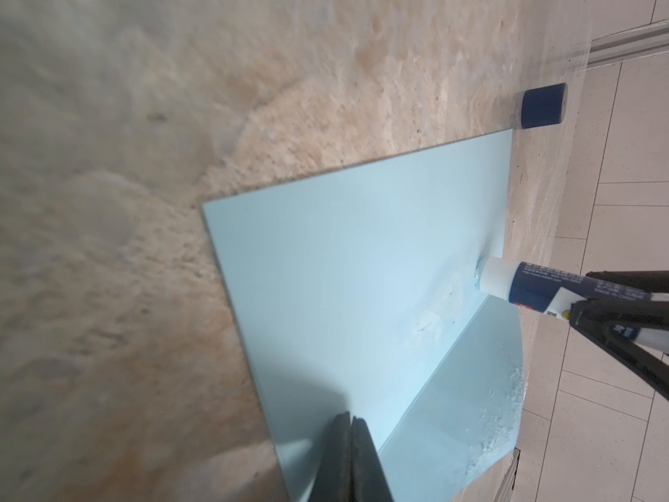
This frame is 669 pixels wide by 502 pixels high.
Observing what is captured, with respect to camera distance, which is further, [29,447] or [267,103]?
[267,103]

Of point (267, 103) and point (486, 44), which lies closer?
point (267, 103)

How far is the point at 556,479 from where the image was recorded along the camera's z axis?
0.504 meters

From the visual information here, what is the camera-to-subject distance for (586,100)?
52.9cm

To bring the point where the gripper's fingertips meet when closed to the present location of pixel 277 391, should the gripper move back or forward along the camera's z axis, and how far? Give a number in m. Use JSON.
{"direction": "back", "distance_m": 0.018}

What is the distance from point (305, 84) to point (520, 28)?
0.660ft

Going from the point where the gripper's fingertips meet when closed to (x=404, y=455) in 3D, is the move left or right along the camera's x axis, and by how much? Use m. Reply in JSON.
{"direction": "right", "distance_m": 0.030}

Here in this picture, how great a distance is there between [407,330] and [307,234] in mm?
71

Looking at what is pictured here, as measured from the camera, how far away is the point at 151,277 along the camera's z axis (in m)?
0.051

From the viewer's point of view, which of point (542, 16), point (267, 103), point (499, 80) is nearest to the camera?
point (267, 103)

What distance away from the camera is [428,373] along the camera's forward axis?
0.145 metres

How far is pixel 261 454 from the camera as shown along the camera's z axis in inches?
2.84

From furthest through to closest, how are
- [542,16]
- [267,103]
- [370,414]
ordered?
[542,16] → [370,414] → [267,103]

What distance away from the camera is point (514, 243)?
0.853ft

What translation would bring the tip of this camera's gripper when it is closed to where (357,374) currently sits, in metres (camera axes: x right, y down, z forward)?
(0.006, -0.015, 0.007)

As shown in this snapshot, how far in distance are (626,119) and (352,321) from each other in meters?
0.689

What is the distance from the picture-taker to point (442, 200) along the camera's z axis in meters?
0.131

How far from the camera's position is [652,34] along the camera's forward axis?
0.466 metres

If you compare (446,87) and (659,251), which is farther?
(659,251)

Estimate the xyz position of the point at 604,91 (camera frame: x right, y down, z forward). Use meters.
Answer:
(0.496, -0.271, 0.512)

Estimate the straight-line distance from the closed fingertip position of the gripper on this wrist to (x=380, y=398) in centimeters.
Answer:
2.6

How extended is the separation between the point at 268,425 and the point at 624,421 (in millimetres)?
686

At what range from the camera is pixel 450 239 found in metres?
0.143

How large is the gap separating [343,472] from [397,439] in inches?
2.79

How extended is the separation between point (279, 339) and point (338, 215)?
3.6cm

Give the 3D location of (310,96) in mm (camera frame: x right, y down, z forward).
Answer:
(-6, -35, 71)

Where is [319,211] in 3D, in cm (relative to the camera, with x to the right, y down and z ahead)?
(-0.4, -1.0, 7.7)
